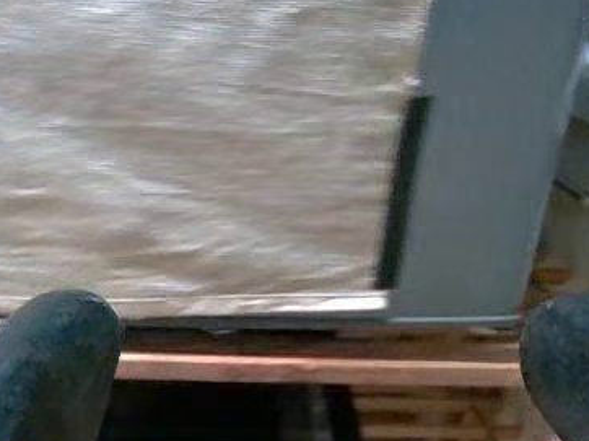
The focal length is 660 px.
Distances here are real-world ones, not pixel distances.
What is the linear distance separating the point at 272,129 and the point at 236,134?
0.065 feet

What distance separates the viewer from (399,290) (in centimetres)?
41.8

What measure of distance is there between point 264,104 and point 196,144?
0.043 meters

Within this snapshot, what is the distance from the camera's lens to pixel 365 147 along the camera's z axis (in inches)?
14.85

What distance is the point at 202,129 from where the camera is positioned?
0.360m

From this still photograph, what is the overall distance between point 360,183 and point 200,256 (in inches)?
4.04

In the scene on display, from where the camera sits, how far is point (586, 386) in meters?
0.086

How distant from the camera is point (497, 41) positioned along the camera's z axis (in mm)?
366

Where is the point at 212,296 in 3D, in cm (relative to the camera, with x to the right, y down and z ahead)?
(-5.1, 4.7, 39.7)

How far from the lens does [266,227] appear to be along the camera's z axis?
38.6 cm

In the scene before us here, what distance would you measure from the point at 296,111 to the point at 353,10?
0.059 m

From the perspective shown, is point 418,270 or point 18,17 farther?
point 418,270

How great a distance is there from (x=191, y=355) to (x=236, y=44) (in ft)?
0.617

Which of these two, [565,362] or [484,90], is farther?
[484,90]

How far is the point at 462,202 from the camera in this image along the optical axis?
40.1 cm

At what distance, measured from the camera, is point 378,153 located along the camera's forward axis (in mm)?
380

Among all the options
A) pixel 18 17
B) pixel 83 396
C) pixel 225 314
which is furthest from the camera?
pixel 225 314

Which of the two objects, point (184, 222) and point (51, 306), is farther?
point (184, 222)

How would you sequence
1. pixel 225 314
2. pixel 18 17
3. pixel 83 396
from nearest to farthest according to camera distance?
pixel 83 396 < pixel 18 17 < pixel 225 314

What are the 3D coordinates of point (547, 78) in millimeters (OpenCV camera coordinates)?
(141, -79, 380)

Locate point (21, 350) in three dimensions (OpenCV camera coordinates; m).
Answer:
(-0.031, 0.015, 0.072)

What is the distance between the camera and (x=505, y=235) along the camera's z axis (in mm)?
417

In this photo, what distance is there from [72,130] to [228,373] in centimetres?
17.2
